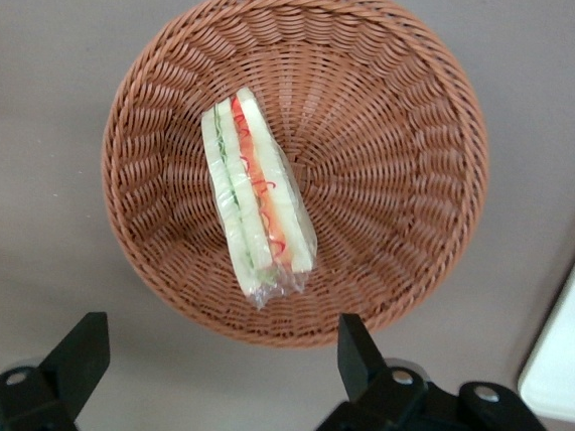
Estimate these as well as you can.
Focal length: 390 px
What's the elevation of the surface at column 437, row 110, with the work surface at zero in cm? 3.8 cm
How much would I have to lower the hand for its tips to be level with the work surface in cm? 20.3 cm
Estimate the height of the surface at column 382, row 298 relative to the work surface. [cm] 4.4 cm
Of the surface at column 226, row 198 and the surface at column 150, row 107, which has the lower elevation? The surface at column 150, row 107
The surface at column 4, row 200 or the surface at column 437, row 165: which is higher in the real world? The surface at column 437, row 165
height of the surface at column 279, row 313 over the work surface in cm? 3.1 cm
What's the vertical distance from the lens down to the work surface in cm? 34.1 cm
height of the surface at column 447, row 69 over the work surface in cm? 5.6 cm
